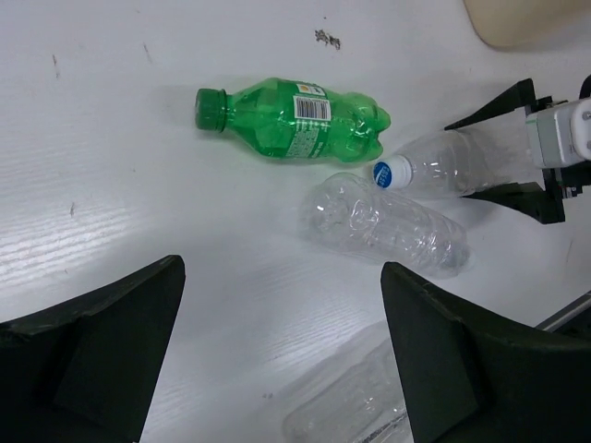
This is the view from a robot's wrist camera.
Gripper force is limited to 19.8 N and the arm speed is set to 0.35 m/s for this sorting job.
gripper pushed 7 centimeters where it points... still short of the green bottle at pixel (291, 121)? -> yep
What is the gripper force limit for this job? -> 19.8 N
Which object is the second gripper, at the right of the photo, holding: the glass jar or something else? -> It isn't holding a glass jar but a clear plastic bottle.
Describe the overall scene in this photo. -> Several plastic bottles lie on their sides on a pale, slightly scuffed surface. Two dark gripper fingers reach in from the bottom of the view, and another black gripper is around a bottle at the right. Part of a beige object shows in the top right corner.
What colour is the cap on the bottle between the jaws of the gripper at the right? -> White, with a blue top
